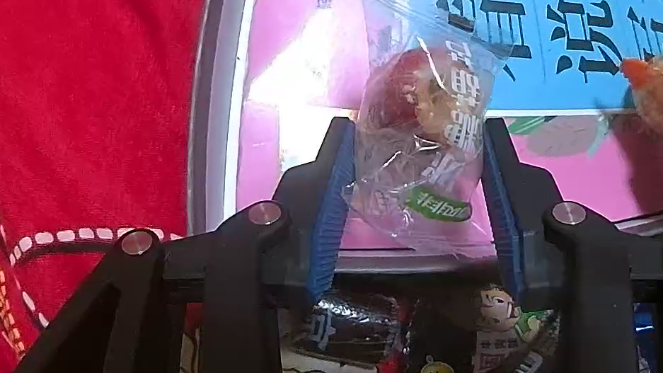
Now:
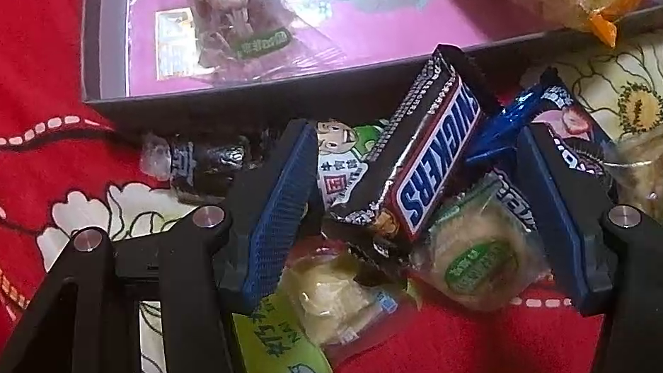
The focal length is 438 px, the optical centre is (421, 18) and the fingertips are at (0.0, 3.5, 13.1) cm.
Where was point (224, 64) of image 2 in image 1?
[381, 206]
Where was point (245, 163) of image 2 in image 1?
[400, 338]
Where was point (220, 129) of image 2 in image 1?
[370, 294]
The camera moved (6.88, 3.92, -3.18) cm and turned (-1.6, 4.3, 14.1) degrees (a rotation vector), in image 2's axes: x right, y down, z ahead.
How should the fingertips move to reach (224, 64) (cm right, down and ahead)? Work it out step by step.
In image 1: (381, 206)
Lens distortion: too large to triangulate
Depth by eye ≈ 14.8 cm
Right of the camera ≈ -7.2 cm
Down from the camera ≈ 1.7 cm
From the fingertips = (right, down, depth) − fingertips = (-7.2, 1.7, 14.8) − (0.0, 3.5, 13.1) = (-7.2, -1.8, 1.7) cm
Between the fingers? no
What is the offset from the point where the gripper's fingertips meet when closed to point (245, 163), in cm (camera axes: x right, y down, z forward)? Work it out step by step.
In image 1: (400, 338)
Lens distortion: too large to triangulate
Depth by eye ≈ 13.9 cm
Right of the camera ≈ -6.2 cm
Down from the camera ≈ 5.1 cm
From the fingertips = (right, down, depth) − fingertips = (-6.2, 5.1, 13.9) − (0.0, 3.5, 13.1) = (-6.2, 1.6, 0.8) cm
Between the fingers? no
